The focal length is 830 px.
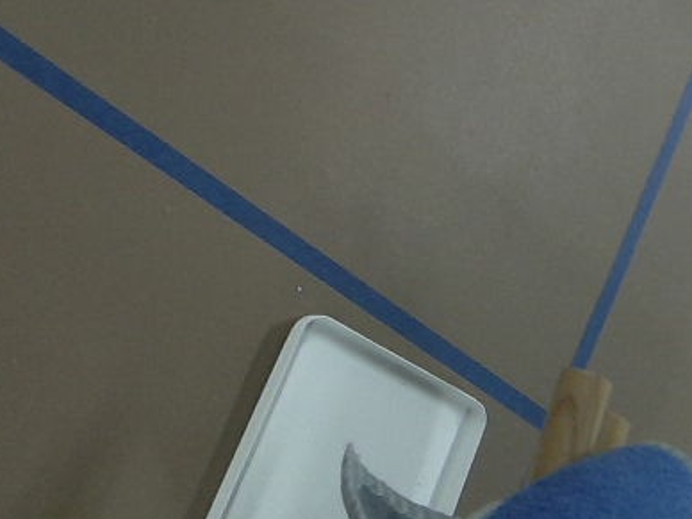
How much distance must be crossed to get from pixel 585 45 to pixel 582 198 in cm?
8.0

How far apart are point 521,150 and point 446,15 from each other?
0.247 ft

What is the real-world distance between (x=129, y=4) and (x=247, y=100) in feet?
0.188

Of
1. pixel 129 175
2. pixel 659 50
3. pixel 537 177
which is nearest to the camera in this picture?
pixel 129 175

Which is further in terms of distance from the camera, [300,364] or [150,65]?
[300,364]

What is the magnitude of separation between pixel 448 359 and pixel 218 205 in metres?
0.130

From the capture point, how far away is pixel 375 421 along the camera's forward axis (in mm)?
359

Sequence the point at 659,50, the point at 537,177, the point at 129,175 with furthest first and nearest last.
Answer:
the point at 659,50
the point at 537,177
the point at 129,175

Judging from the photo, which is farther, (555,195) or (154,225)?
(555,195)

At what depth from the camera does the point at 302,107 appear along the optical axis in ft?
1.127

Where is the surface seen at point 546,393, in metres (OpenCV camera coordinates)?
(0.099, 0.066, 0.412)

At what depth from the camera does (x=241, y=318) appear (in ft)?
1.083

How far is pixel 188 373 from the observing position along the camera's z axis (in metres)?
0.319

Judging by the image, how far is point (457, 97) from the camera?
15.13 inches

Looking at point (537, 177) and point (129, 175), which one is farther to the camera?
point (537, 177)

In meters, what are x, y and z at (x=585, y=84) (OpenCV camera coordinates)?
(0.124, -0.090, 0.427)

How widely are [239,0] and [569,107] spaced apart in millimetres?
183

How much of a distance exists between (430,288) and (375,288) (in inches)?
1.16

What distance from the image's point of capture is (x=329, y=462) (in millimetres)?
348

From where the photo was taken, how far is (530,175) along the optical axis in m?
0.407

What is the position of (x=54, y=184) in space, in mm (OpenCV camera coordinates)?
(-104, -27, 294)

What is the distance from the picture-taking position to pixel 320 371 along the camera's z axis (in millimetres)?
346

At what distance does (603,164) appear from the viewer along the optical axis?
0.433 metres
